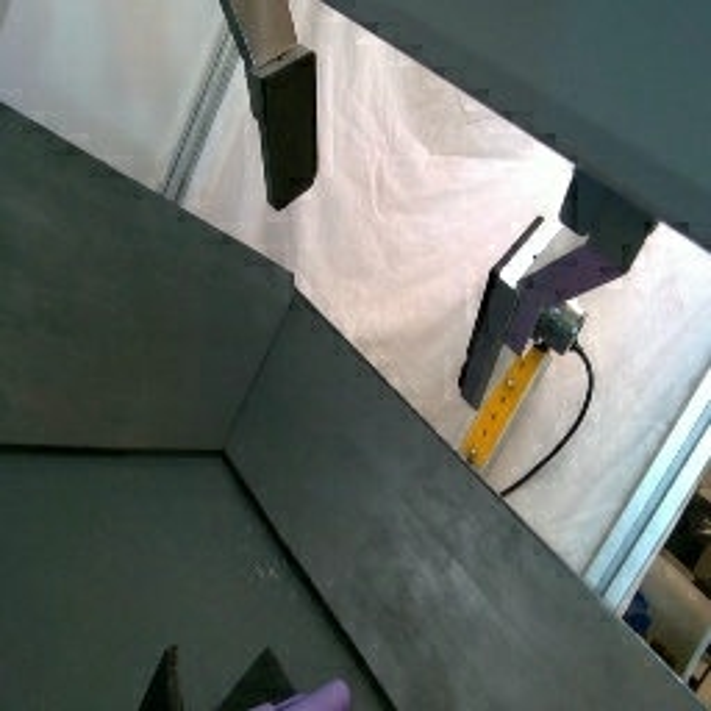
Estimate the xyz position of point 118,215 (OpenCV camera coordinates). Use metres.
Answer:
(-0.223, -0.105, 0.420)

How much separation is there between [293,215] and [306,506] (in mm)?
453

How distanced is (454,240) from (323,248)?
0.225 metres

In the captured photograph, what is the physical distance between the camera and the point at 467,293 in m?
0.608

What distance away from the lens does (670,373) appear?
0.492 m

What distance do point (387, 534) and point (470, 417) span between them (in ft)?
0.651

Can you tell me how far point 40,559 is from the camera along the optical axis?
0.285m

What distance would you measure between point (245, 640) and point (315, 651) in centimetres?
6.8

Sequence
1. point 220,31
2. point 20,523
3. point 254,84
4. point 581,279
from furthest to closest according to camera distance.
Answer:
point 220,31 → point 20,523 → point 254,84 → point 581,279

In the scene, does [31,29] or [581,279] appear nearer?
[581,279]

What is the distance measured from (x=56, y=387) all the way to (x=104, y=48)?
66.4 centimetres

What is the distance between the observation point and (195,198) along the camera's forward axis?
935 millimetres

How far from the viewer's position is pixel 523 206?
1.973 feet

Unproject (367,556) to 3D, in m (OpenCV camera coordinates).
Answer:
(0.021, 0.150, 0.439)

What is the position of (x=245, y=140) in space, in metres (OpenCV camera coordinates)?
(-0.209, -0.337, 0.892)

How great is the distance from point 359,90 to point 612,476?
0.605 m

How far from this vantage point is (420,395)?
617mm

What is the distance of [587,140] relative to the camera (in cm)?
7.0

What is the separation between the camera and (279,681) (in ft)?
0.932

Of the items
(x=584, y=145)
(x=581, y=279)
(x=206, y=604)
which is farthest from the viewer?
(x=206, y=604)

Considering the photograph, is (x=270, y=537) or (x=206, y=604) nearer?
(x=206, y=604)

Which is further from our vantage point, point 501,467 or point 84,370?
point 501,467

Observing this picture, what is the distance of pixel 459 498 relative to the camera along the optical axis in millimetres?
477
